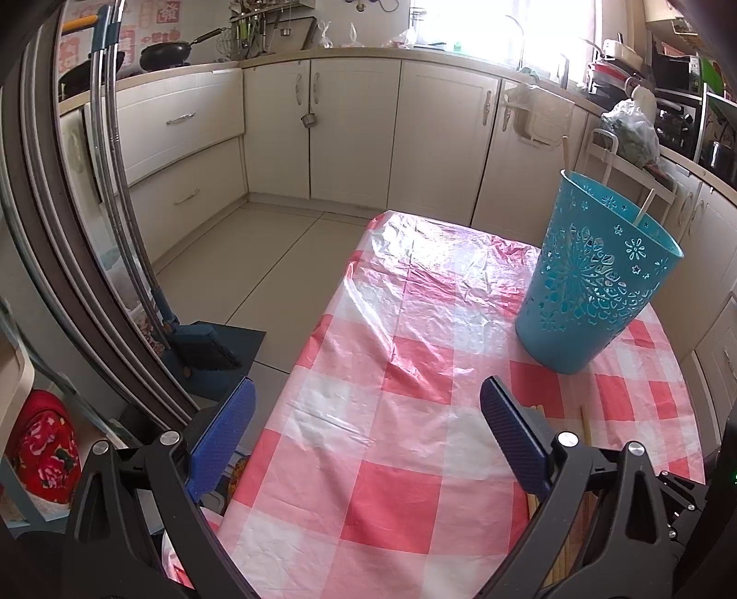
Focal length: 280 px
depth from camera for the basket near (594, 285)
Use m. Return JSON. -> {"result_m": 0.156}
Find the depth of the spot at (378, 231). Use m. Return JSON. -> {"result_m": 0.359}
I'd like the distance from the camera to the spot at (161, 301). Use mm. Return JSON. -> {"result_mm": 428}
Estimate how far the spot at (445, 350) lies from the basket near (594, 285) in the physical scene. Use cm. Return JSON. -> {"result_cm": 13.6}
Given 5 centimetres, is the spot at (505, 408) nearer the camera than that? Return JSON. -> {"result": false}
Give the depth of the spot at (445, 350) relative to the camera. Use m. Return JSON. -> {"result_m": 0.234}
